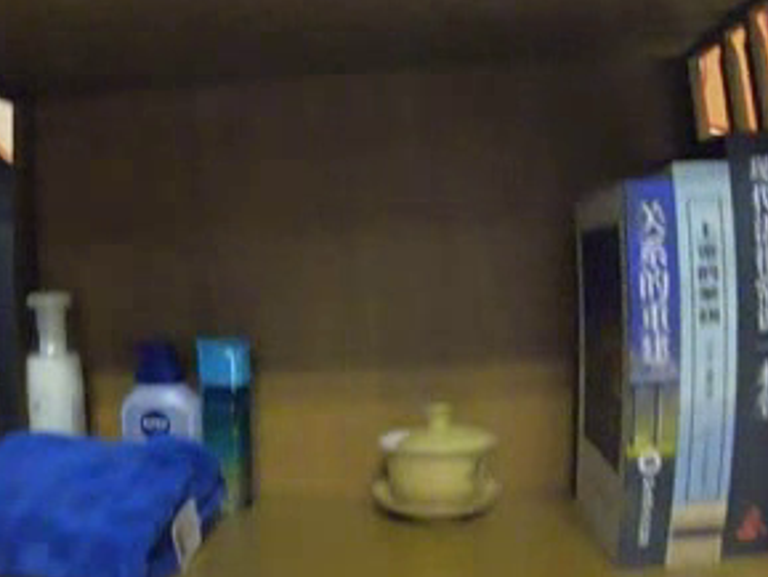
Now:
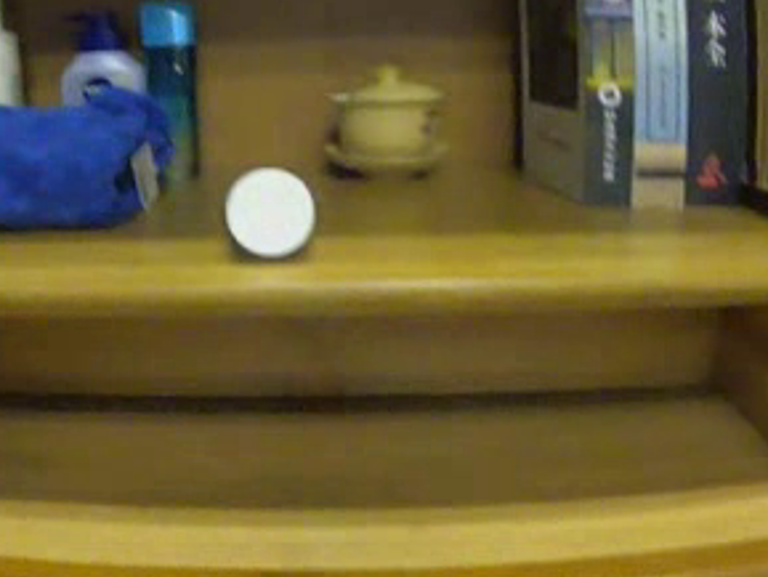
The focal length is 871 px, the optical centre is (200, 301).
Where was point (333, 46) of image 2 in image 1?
[390, 375]
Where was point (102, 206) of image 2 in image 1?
[138, 576]
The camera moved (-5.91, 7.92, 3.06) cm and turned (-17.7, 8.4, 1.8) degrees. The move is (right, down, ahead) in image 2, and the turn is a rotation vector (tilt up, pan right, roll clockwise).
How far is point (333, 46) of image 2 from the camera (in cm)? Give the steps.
Same point in image 1: (390, 375)
Lens distortion: too large to triangulate
Depth by eye: about 69.4 cm
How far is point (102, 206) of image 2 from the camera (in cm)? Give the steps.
Same point in image 1: (138, 576)
Lens distortion: too large to triangulate
Depth by eye: about 48.5 cm
